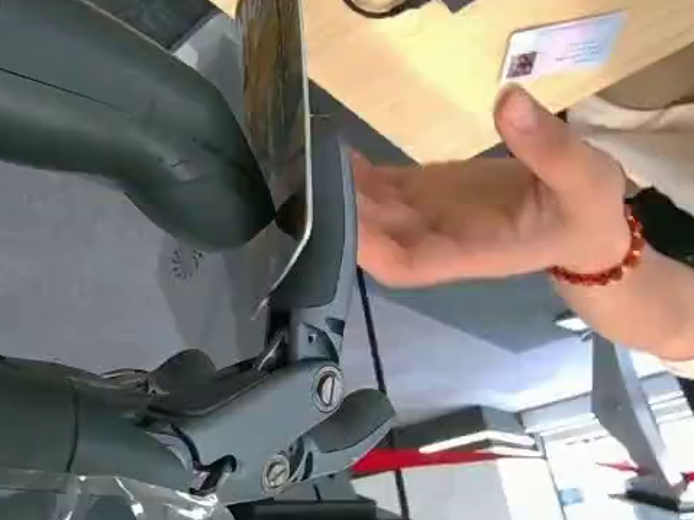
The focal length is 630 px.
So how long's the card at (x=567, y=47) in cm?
Roughly 8.9 cm.
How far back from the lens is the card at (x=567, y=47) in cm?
49.2 cm from the camera.
